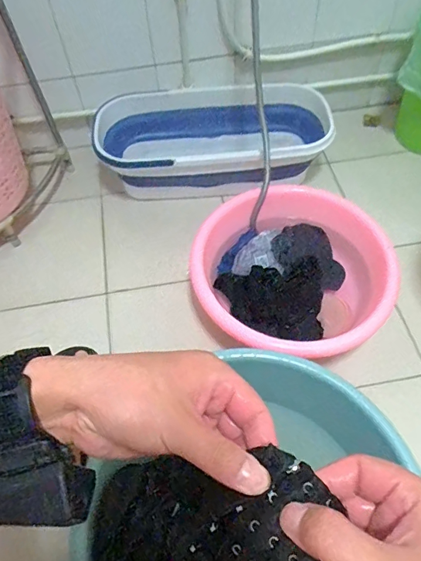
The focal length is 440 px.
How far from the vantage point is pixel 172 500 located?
581mm

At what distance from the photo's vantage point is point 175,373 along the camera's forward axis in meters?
0.262

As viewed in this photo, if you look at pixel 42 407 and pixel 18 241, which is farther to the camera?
pixel 18 241

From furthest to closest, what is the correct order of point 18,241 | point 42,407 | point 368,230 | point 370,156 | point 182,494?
point 370,156 → point 18,241 → point 368,230 → point 182,494 → point 42,407

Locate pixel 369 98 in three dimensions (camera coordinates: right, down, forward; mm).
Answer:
(439, -504, 1212)

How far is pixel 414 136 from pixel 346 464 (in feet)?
3.841

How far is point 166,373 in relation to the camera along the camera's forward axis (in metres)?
0.259

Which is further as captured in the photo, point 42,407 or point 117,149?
point 117,149

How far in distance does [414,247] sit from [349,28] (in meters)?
0.558

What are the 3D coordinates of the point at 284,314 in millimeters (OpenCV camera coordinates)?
(140, 64, 835)

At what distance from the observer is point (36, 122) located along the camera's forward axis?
108.7cm

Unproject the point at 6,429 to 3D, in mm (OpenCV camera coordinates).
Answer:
(-113, 82, 241)

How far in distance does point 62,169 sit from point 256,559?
964 mm

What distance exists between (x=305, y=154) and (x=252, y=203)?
16.9 centimetres

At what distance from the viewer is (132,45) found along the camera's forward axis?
1.006 m

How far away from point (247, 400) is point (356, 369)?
624mm

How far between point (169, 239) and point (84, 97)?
404 mm

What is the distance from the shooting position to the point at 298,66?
3.466 ft

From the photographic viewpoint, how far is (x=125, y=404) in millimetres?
239

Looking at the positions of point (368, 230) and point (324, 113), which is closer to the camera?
point (368, 230)

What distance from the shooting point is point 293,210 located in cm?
89.5

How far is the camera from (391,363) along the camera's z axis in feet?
2.763

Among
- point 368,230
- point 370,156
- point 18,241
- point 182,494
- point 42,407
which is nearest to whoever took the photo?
point 42,407
